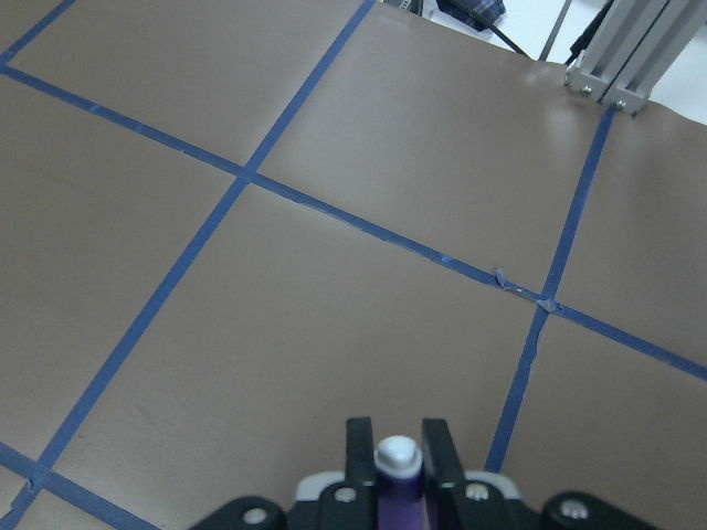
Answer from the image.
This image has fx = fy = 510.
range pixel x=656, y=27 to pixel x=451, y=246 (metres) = 0.225
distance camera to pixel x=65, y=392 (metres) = 0.317
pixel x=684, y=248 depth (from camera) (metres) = 0.399
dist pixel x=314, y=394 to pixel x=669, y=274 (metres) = 0.282
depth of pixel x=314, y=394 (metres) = 0.328
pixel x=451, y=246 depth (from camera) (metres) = 0.384
